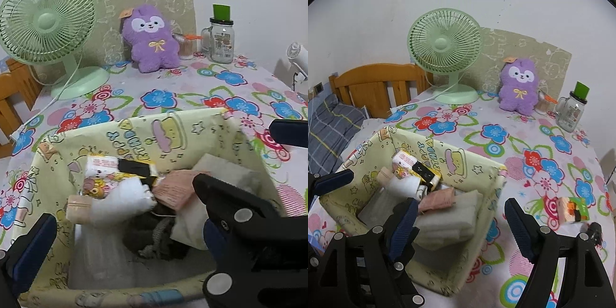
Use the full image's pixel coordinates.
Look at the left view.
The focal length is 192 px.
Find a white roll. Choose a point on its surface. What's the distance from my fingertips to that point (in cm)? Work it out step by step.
Where the fingertips would meet: pixel (128, 212), depth ≈ 13.1 cm
White roll: pixel (127, 203), depth ≈ 17.3 cm
Ahead = object depth − fingertip depth = 17.3 − 13.1 = 4.2 cm
Right of the fingertips ≈ -0.1 cm
Down from the fingertips ≈ 0.3 cm
Total distance = √(ahead² + right² + down²) = √(4.2² + (-0.1)² + 0.3²) = 4.2 cm
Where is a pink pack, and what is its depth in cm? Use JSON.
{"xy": [173, 190], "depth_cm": 15.8}
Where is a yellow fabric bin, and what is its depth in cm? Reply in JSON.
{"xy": [157, 131], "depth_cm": 18.3}
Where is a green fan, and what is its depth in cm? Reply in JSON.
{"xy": [46, 23], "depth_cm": 26.6}
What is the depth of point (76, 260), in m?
0.177
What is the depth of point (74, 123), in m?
0.369
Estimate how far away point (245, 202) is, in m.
0.065
